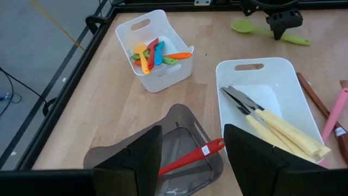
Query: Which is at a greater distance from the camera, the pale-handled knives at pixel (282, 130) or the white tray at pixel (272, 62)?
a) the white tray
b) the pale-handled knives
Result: a
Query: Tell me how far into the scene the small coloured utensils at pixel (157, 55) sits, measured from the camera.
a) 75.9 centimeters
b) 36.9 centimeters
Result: b
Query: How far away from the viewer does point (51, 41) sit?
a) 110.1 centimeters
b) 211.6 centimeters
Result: b
